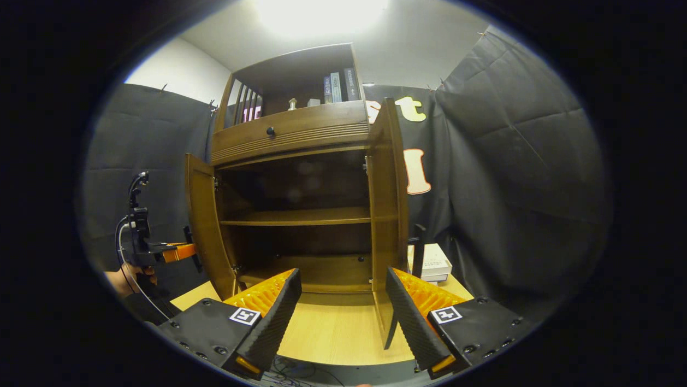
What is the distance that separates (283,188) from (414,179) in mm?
798

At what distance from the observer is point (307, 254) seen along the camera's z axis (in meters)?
0.915

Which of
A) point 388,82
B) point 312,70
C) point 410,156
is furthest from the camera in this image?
point 388,82

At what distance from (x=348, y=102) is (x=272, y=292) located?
1.772ft

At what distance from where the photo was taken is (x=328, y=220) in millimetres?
508

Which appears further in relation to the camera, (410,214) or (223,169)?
(410,214)

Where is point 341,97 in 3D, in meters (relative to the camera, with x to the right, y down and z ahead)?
(-0.009, -0.429, 0.597)

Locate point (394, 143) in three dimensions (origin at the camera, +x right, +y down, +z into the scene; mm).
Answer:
(54, -60, 174)

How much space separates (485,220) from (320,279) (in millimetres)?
837

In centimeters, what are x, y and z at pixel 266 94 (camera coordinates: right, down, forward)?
(-45.9, -67.9, 82.3)

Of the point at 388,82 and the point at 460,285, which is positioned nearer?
the point at 460,285

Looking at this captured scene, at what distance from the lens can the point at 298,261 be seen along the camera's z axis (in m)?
0.812

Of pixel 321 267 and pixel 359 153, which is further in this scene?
pixel 321 267

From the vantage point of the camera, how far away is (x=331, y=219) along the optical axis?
51.4 centimetres

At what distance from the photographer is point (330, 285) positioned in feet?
1.808

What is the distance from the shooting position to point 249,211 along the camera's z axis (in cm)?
76.1

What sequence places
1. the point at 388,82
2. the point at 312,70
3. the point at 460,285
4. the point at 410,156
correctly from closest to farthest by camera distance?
the point at 460,285 < the point at 312,70 < the point at 410,156 < the point at 388,82

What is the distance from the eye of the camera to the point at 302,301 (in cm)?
56.8

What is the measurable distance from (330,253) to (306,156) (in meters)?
0.656

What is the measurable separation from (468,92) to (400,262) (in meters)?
1.074

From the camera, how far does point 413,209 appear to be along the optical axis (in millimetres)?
1076

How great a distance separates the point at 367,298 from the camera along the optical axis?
22.58 inches

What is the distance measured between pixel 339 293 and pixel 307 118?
25.78 inches
